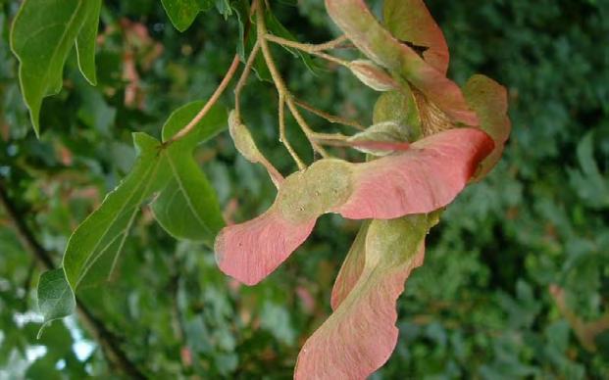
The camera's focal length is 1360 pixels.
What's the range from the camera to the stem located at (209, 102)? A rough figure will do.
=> Somewhere near 280mm.
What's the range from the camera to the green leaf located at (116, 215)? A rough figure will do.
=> Somewhere near 285mm.
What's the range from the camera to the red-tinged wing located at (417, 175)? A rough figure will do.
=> Somewhere near 225mm.
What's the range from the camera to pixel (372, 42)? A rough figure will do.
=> Somewhere near 231mm.
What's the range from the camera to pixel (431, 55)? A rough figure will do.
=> Somewhere near 248mm.
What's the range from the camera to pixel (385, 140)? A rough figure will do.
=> Somewhere near 235mm.
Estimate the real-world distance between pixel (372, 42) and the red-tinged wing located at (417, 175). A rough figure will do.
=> The distance is about 25mm.
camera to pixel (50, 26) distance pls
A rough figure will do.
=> 258mm, roughly.
